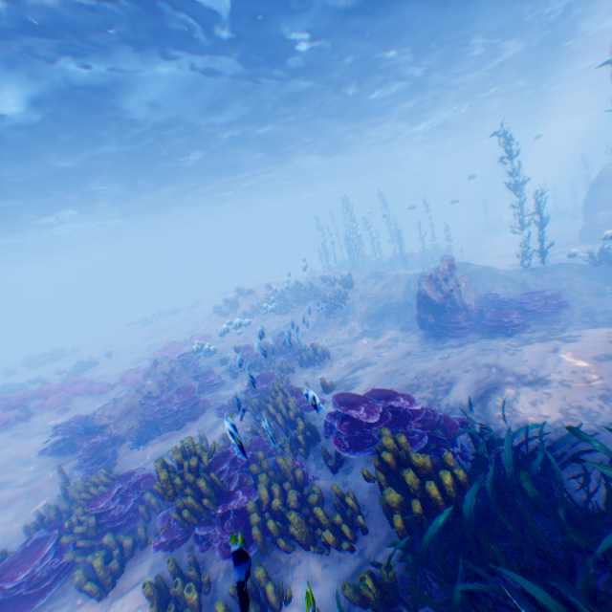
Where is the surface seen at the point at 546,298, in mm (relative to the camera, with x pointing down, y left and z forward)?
(-263, -8817, 11219)

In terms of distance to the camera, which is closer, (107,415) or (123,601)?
(123,601)

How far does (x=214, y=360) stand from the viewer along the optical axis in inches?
661

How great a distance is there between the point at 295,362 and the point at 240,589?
11.5 meters

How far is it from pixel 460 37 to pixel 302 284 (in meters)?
16.1

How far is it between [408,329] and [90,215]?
109 feet

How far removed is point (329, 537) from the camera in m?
4.30

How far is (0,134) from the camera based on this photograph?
43.6 ft

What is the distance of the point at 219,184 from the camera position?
3231cm

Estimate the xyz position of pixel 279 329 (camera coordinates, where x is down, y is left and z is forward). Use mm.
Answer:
(1493, 1676, 19500)

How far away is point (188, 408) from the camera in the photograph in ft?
37.1

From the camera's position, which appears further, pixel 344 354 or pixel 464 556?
pixel 344 354

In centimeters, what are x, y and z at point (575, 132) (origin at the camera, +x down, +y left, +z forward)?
(-4307, -6680, 7594)

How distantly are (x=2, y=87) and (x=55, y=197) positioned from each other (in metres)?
15.0

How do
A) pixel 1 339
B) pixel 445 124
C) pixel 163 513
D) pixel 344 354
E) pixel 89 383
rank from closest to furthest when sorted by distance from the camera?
pixel 163 513, pixel 344 354, pixel 89 383, pixel 445 124, pixel 1 339

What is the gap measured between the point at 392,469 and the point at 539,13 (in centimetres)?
2264

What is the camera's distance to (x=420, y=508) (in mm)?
3811

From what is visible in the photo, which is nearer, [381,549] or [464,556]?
[464,556]

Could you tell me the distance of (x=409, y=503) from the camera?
4539 mm

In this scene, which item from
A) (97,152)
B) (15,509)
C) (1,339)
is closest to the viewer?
(15,509)

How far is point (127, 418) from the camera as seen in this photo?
11.1m

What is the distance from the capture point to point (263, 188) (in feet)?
136

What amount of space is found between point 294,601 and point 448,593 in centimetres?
225
